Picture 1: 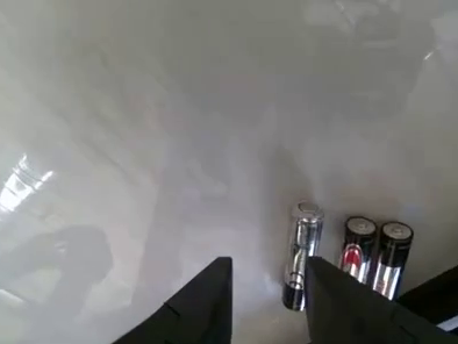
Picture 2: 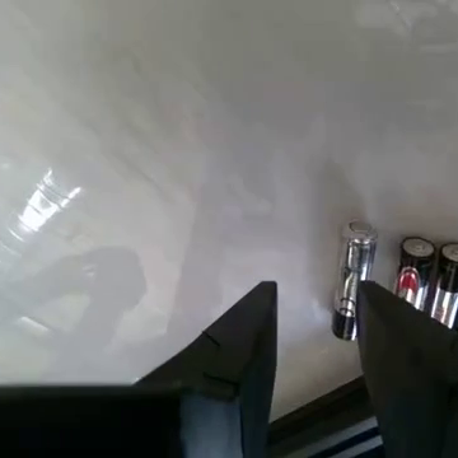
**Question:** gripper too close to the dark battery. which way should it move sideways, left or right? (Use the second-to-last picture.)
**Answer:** Left.

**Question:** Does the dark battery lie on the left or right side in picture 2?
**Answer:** Right.

